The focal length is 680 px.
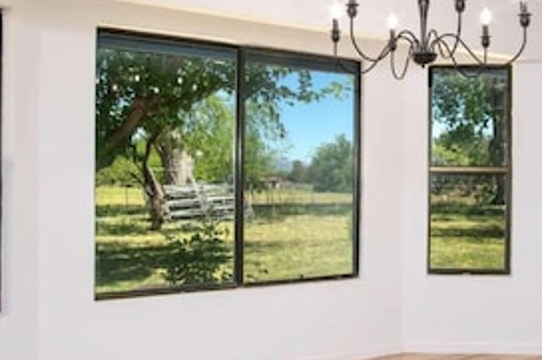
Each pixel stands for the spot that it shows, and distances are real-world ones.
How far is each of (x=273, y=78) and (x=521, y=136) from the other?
79.7 inches

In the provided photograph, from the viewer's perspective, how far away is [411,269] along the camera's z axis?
523 cm

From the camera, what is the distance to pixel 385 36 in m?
4.65

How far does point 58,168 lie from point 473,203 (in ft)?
10.1

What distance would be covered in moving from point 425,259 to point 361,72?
5.06 ft

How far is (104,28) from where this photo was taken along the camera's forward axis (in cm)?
419

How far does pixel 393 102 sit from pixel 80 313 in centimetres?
271

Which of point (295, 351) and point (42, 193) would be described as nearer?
point (42, 193)

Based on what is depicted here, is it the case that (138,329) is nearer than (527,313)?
Yes

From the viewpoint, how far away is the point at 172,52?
445cm

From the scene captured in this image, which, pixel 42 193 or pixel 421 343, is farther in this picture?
pixel 421 343

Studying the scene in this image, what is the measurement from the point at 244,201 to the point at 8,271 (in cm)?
156

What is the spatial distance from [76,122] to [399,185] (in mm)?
2440

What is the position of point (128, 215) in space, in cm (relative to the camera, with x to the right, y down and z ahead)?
(-88, 23, 433)

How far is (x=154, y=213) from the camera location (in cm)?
443

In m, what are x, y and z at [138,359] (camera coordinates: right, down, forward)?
(-0.81, 1.11, 4.25)

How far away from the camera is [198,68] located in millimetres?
4552

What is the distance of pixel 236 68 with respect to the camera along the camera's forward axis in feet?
15.2

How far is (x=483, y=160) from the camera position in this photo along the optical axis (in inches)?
207

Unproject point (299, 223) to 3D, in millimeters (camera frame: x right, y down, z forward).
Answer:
(221, 320, 4926)

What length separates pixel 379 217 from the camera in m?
5.14
